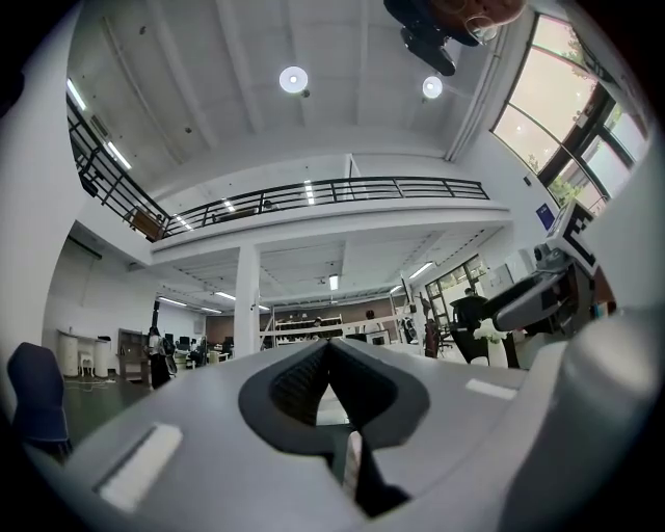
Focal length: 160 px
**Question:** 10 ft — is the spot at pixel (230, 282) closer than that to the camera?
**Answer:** nope

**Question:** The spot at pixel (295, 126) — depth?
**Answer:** 12.3 ft

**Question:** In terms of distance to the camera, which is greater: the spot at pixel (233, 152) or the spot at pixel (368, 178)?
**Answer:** the spot at pixel (233, 152)

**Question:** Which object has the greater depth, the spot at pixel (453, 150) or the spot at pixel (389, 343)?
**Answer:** the spot at pixel (453, 150)

